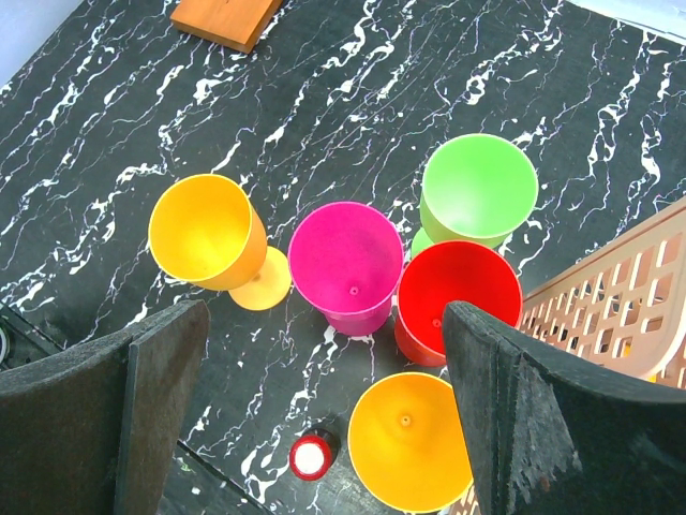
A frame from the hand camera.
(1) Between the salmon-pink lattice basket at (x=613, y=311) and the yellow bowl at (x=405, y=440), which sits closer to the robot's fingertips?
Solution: The salmon-pink lattice basket.
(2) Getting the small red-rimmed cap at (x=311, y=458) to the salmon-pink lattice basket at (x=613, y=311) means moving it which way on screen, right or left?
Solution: Right.
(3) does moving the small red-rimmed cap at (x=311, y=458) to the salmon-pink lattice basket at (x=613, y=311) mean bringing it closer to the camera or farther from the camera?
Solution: Closer.
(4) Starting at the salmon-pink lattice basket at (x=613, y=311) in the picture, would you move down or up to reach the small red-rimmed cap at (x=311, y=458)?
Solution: Down.
